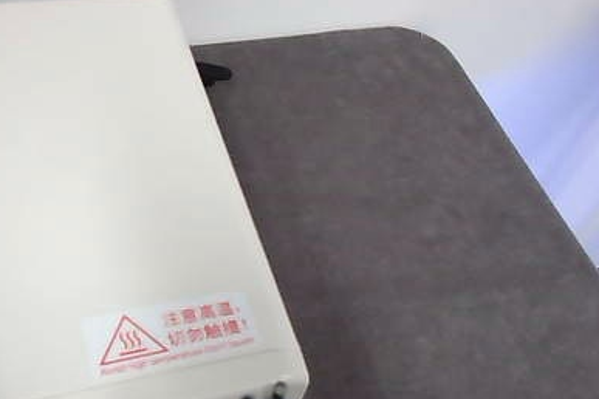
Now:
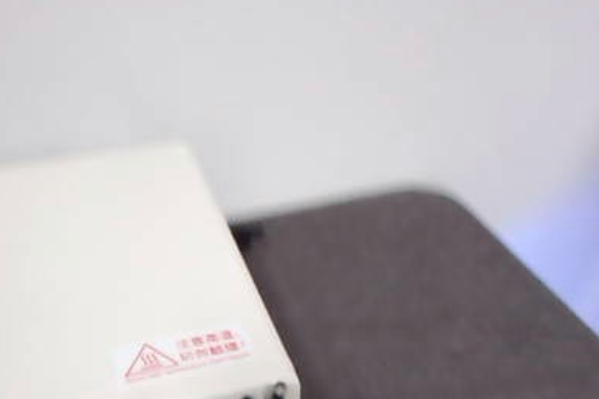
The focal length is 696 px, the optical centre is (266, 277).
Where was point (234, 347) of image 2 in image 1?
[234, 328]
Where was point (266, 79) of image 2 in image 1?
out of view
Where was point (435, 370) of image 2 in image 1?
[405, 258]
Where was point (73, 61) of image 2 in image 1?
out of view
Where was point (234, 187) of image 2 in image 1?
[199, 5]
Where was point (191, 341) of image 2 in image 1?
[181, 314]
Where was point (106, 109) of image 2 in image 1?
out of view
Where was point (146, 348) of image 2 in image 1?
[125, 323]
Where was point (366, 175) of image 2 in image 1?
[351, 5]
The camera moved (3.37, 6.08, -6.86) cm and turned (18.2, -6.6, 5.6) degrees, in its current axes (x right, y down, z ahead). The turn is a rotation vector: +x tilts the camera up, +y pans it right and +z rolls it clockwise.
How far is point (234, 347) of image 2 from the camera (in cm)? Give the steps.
In image 1: (234, 328)
Lens distortion: small
Corrected for the turn = (234, 328) rotated by (-18.2, 6.6, -5.6) degrees = (333, 563)
Parallax in y = 563 − 347 = 216 px
Pixels from centre = 563 − 277 = 286 px
Depth = (focal length × move down − pixels from centre × move ahead) / parallax = (696 × 6.08 − 286 × (-6.86)) / 216 = (4231.68 − (-1961.96)) / 216 = 6193.64 / 216 = 28.7 cm
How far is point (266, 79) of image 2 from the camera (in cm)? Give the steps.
In image 1: out of view, so can't triangulate
Depth ≈ 64.2 cm
